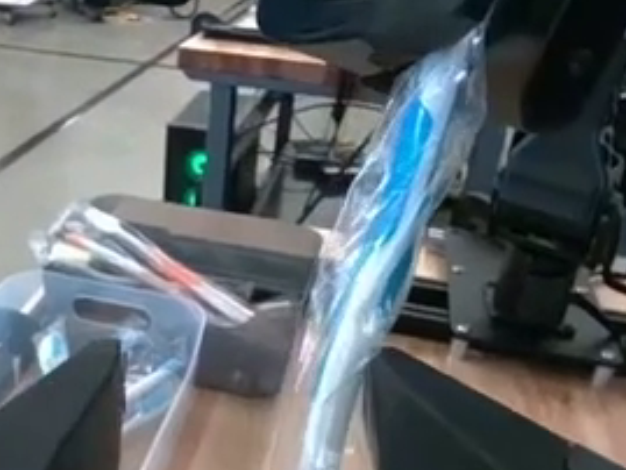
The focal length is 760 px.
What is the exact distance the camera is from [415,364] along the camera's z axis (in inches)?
3.97

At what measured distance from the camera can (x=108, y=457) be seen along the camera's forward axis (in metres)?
0.085

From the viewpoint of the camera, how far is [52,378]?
0.293ft

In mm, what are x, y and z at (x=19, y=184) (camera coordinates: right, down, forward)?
(-1217, -210, 2988)

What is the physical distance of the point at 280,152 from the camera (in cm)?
279.6

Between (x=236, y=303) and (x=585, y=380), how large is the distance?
11.23 inches

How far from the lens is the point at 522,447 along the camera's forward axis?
0.078m

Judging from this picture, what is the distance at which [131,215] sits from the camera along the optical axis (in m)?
0.692

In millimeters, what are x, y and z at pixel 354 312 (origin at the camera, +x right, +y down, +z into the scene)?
(6, 12, 117)

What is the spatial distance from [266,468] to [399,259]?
383 mm

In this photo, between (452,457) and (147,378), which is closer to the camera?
(452,457)

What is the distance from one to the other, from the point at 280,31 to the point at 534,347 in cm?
50.2

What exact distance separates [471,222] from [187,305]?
401 millimetres

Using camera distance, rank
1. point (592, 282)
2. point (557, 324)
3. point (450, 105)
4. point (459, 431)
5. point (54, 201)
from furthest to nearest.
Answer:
point (54, 201) → point (592, 282) → point (557, 324) → point (450, 105) → point (459, 431)

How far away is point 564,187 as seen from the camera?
577 millimetres

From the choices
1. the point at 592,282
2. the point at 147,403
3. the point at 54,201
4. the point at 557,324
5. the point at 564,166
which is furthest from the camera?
the point at 54,201

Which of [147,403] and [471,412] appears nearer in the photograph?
[471,412]

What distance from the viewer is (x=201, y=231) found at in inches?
27.00

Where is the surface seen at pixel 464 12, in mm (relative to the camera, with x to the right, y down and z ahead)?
(23, -34, 124)

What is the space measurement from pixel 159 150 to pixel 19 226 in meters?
1.008

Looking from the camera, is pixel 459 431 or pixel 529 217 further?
pixel 529 217

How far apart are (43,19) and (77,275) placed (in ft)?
18.582

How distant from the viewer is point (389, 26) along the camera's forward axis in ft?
0.461
